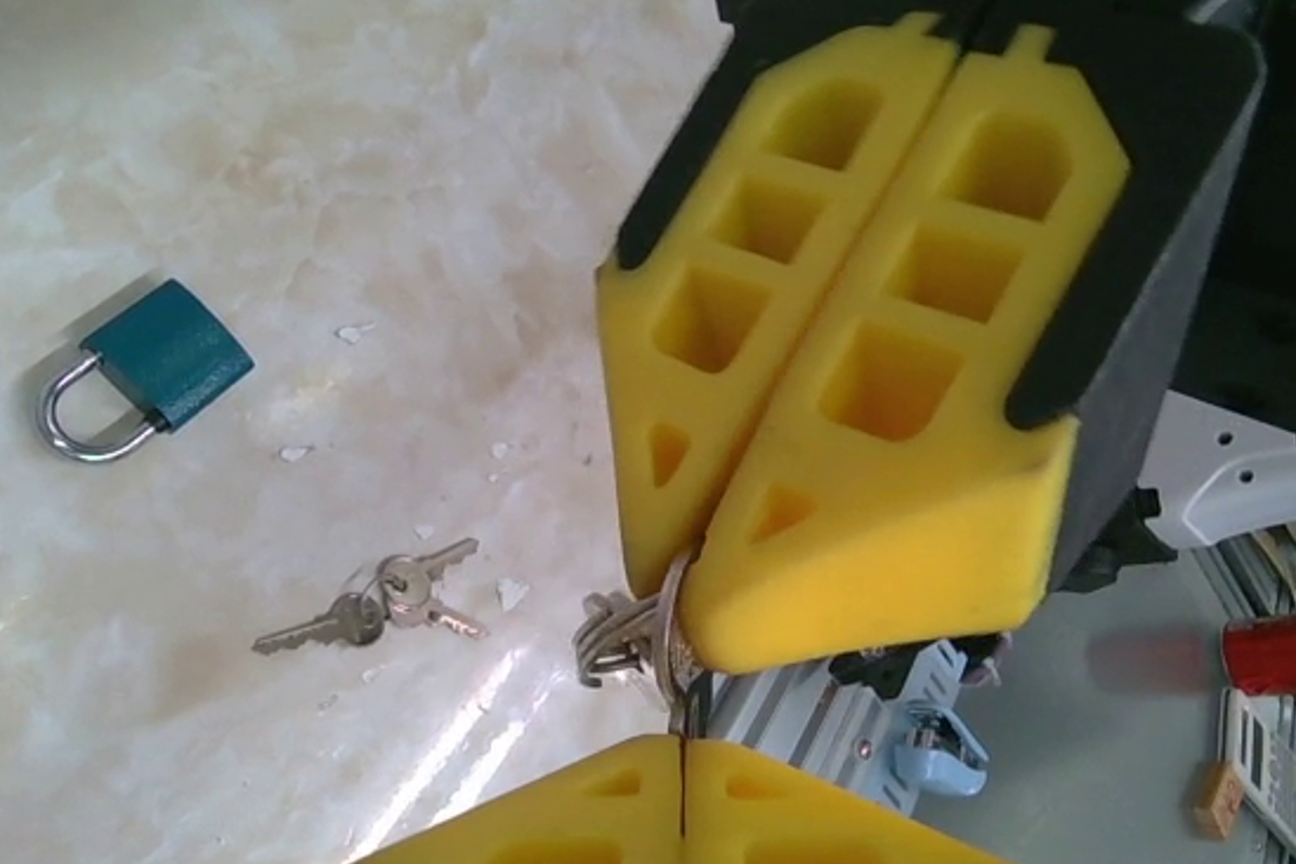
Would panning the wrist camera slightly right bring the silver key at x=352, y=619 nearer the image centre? No.
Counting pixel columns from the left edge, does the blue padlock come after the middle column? No.
